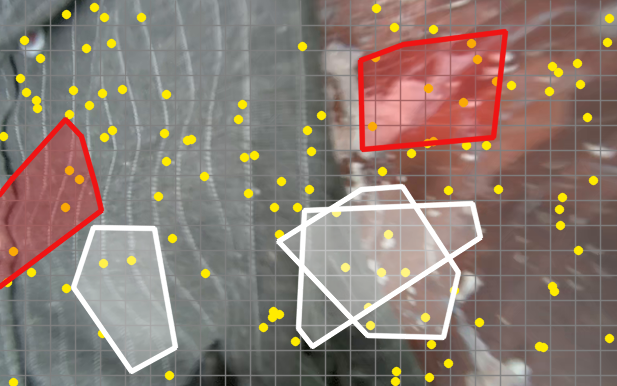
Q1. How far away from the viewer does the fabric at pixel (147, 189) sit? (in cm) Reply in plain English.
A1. Maybe 9.4 centimeters.

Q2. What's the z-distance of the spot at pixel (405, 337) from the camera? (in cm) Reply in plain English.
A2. I'd say 10.1 centimeters.

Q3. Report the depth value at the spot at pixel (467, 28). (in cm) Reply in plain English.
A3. Depth: 8.8 centimeters.

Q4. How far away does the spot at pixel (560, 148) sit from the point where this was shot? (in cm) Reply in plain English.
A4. Looks like 8.7 centimeters.

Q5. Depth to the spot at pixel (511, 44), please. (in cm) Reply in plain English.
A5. 8.7 centimeters from the camera.

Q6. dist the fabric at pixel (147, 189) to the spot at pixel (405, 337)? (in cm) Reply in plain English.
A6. Looks like 10.7 centimeters.

